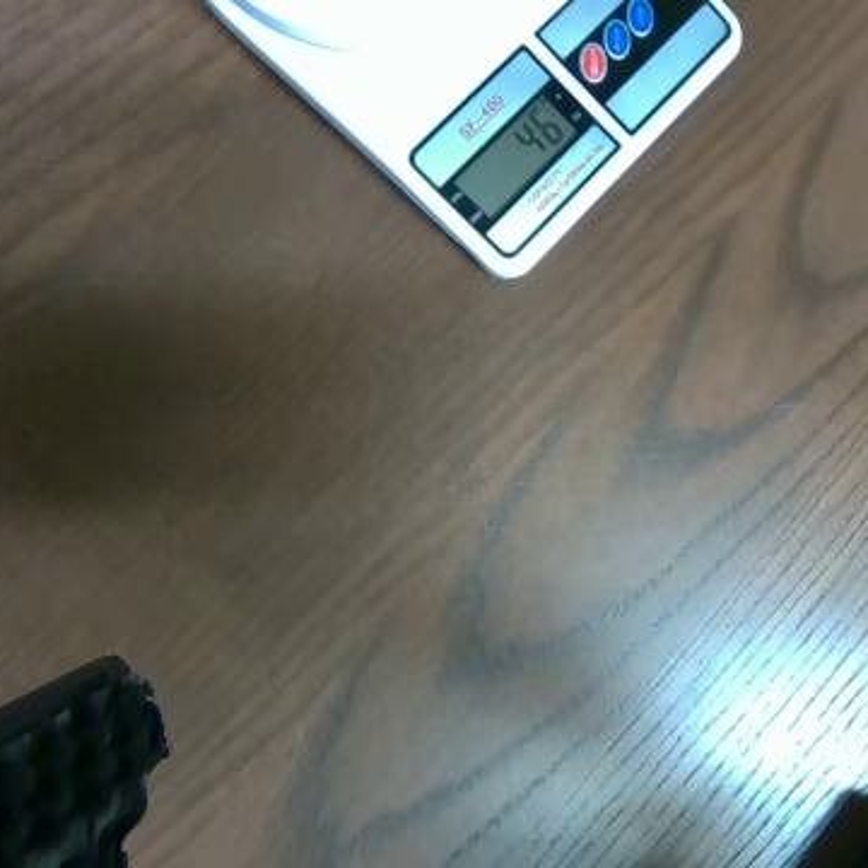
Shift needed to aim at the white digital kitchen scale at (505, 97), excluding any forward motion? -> Left 0.9 cm, up 5.6 cm
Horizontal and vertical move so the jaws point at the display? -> Right 0.3 cm, up 4.3 cm
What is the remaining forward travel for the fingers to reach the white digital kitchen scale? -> About 26.2 cm
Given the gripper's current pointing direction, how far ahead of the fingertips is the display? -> About 25.7 cm
